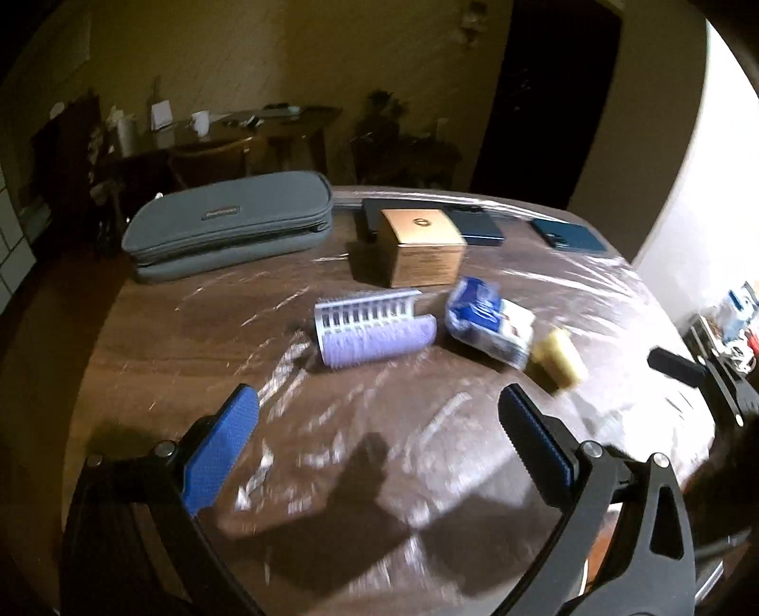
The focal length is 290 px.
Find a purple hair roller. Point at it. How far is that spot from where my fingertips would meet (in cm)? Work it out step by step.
Where the fingertips would meet: at (376, 384), depth ≈ 13.1 cm
Purple hair roller: at (375, 330), depth ≈ 17.3 cm
Forward = object depth - fingertip depth = 17.3 - 13.1 = 4.2 cm
Right of the fingertips ≈ -0.1 cm
Down from the fingertips ≈ -2.2 cm
Straight-line distance = √(forward² + right² + down²) = √(4.2² + (-0.1)² + (-2.2)²) = 4.7 cm
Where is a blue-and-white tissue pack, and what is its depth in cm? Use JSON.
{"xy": [489, 322], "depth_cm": 18.7}
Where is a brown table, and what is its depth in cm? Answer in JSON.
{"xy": [180, 341], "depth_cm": 18.3}
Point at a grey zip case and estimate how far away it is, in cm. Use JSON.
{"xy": [228, 223], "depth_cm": 22.0}
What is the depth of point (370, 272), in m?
0.26
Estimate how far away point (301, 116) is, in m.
1.19
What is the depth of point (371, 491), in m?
0.14
